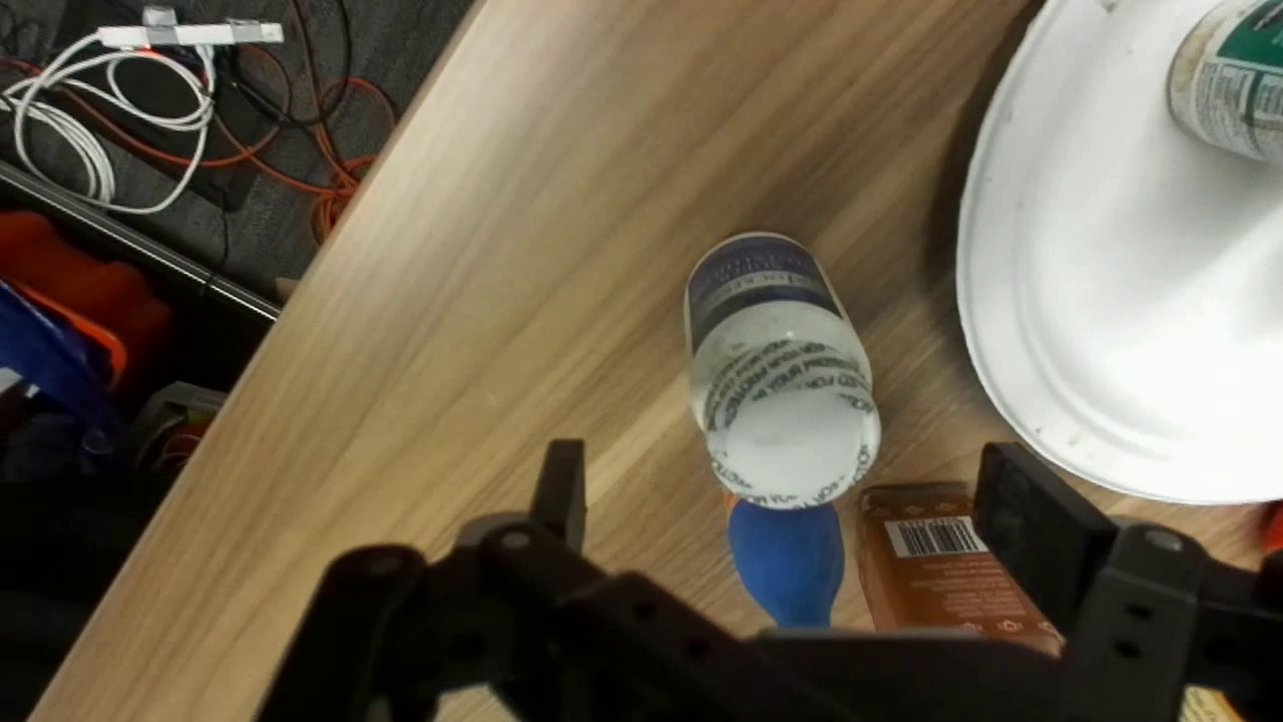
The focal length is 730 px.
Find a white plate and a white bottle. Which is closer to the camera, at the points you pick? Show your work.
White plate: at (1120, 229), depth: about 22.3 cm
White bottle: at (782, 379), depth: about 16.2 cm
Depths: 16.2 < 22.3
Closer: white bottle
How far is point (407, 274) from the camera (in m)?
0.241
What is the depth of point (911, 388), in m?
0.257
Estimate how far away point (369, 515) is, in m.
0.291
